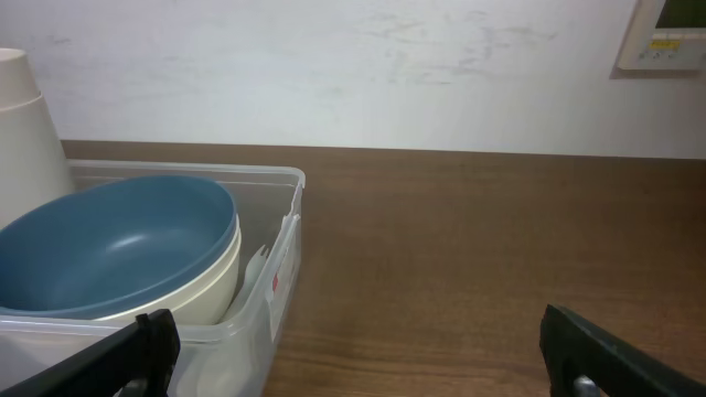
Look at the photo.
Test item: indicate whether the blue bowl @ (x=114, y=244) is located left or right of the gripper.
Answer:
Left.
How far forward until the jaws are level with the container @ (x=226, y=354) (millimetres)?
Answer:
73 millimetres or so.
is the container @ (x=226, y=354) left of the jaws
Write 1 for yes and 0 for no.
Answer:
1
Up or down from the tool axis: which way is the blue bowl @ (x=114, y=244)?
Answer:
It's down in the gripper's frame.
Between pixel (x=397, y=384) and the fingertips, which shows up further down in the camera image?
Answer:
In the camera image, pixel (x=397, y=384) appears further down.
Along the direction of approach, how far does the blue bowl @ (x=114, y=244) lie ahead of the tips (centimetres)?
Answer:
21.2 centimetres ahead.
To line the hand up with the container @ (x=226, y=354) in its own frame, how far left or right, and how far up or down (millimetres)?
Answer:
It's 69 millimetres to the left and 92 millimetres down in the gripper's frame.
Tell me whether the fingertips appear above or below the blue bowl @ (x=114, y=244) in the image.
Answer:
The fingertips appear below the blue bowl @ (x=114, y=244) in the image.
